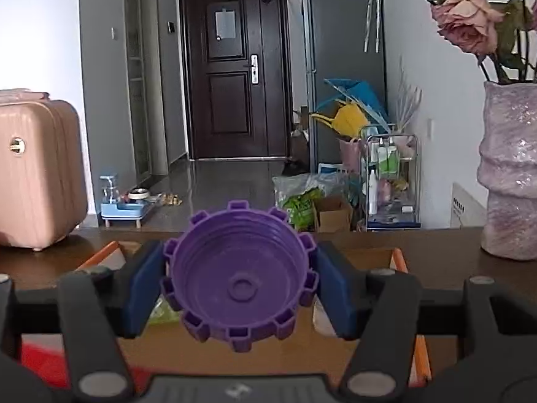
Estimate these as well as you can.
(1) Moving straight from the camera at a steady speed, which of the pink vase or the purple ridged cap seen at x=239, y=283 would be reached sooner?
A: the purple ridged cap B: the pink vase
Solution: A
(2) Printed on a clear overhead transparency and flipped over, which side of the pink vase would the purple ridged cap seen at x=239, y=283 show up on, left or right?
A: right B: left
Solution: A
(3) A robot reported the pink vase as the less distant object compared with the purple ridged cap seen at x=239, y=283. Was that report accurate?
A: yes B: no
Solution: B
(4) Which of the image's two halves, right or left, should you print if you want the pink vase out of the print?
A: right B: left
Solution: B
